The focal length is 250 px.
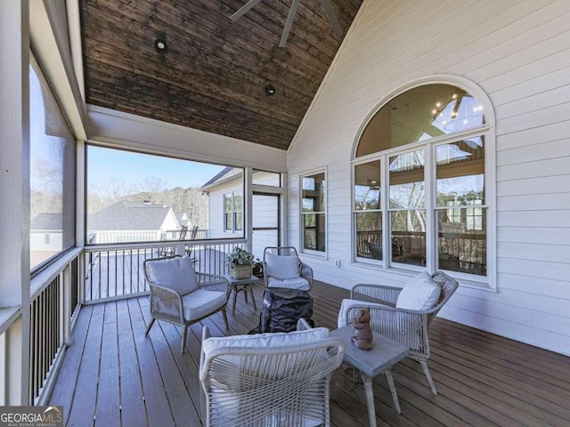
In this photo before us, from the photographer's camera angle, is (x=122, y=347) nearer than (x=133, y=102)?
Yes

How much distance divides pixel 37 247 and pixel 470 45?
5.21m

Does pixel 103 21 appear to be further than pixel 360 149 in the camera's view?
No

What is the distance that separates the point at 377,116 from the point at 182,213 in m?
4.28

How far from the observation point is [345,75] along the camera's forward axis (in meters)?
5.01

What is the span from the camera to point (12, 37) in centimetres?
118

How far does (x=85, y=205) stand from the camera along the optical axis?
411cm

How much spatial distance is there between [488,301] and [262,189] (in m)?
4.74

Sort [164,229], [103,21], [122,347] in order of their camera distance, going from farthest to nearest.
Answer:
[164,229]
[103,21]
[122,347]

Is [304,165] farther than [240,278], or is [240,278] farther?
[304,165]

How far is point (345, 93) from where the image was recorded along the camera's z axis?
502cm

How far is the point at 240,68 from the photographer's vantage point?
4.59 m

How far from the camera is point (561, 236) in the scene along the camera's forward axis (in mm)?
2584

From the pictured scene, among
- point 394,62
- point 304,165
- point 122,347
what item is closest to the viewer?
point 122,347

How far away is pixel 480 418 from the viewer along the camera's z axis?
1.74 m

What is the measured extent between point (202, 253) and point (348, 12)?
661cm

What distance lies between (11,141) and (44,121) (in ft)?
4.27

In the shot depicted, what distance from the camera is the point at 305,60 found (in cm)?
496

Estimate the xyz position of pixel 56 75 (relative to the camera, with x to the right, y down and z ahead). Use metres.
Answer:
(-2.06, -1.25, 2.23)

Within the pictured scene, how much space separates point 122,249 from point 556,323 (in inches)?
237

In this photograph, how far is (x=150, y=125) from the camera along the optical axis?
4.68m

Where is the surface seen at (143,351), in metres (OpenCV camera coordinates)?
(-1.47, 1.45, 2.59)

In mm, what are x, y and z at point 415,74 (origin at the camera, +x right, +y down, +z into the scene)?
(2030, -2168, 3863)
